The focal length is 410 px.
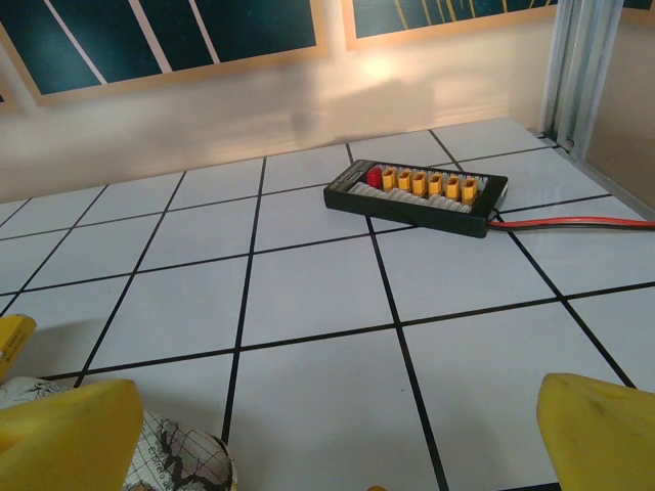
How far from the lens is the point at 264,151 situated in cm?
49.0

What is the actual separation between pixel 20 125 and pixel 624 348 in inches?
23.47

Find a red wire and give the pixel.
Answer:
(573, 219)

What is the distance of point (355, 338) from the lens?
0.243 meters

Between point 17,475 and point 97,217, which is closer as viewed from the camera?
point 17,475

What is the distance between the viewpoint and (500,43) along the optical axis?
1.424ft

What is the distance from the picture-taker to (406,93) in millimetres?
460

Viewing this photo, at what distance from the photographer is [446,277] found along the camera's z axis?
10.76 inches

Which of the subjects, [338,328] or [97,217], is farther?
[97,217]

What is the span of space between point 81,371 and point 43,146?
13.60 inches

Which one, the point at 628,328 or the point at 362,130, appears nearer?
the point at 628,328

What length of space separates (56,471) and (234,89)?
44.1 centimetres

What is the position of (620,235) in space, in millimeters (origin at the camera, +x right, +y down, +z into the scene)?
(206, -10, 280)

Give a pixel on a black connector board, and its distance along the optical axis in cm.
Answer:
[418,194], 33.6 cm

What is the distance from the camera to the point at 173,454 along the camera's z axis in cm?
16.2

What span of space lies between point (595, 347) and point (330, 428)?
0.480 feet

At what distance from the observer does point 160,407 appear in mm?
223

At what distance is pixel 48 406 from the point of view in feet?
0.251

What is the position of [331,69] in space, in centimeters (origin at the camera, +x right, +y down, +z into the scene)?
(0.4, -19.8, 44.1)
